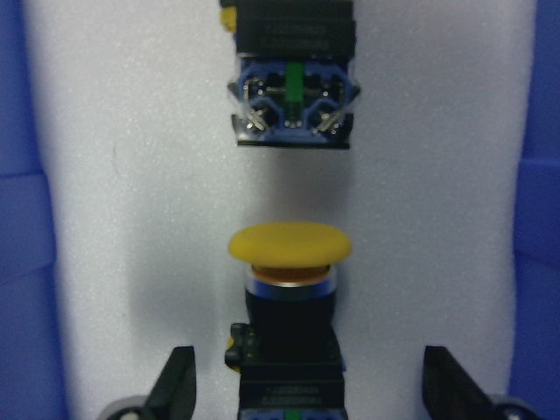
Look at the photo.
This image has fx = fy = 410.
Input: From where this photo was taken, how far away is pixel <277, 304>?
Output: around 12.4 cm
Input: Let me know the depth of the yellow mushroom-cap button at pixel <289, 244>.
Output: around 12.8 cm
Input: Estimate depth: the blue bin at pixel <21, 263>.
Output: around 13.3 cm
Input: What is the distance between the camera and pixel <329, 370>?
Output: around 12.4 cm
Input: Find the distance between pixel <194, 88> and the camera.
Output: around 14.2 cm
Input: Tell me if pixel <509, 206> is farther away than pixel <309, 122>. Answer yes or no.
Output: yes
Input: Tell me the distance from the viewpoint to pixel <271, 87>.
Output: around 11.4 cm
